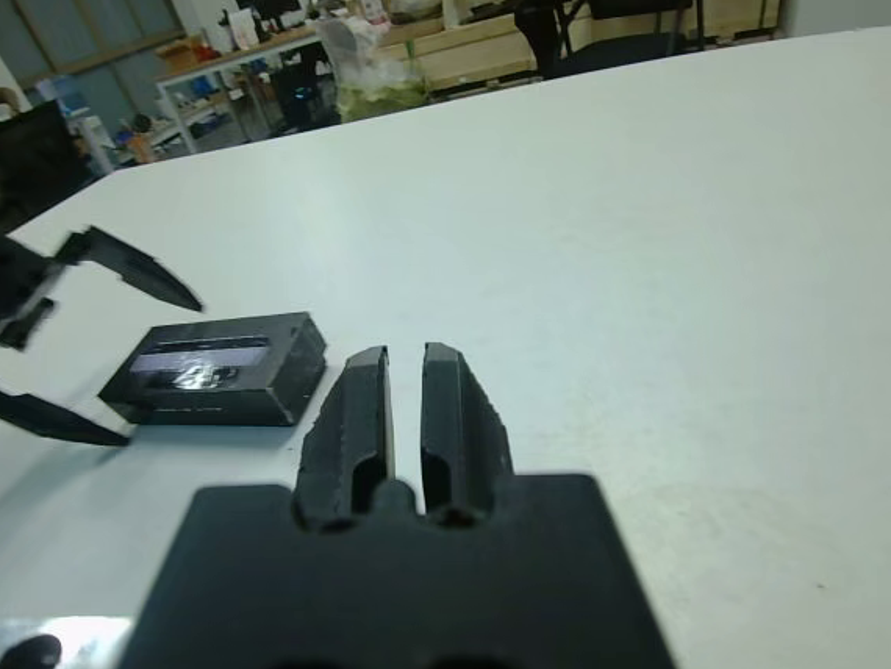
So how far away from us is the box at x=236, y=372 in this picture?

Roughly 22.9 centimeters from the viewpoint.

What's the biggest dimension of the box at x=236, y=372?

I'd say 11.8 centimeters.

